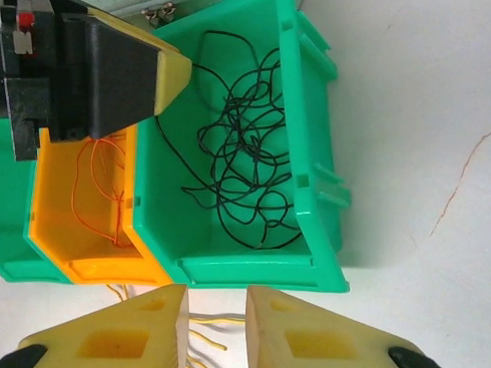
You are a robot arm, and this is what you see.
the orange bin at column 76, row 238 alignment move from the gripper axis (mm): 123 to the left, 144 down
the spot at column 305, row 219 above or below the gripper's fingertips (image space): above
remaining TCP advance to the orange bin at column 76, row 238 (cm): 21.0
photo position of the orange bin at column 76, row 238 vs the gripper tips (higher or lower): higher
